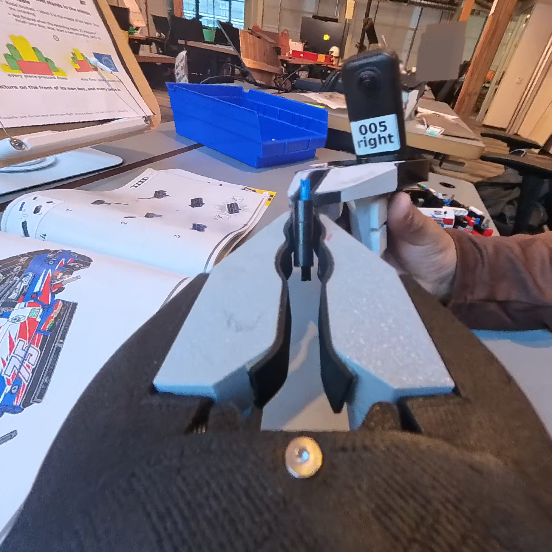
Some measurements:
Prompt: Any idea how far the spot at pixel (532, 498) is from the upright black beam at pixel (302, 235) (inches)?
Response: Around 3.7 inches.

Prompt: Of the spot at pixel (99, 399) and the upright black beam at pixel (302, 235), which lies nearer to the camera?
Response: That would be the spot at pixel (99, 399).

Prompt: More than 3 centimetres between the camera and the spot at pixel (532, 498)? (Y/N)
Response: Y

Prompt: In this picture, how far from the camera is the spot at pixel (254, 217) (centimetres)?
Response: Around 40.7 centimetres.

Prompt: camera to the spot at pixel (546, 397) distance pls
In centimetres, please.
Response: Roughly 22.3 centimetres.

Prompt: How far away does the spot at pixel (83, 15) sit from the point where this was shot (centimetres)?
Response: Roughly 41.2 centimetres from the viewpoint.

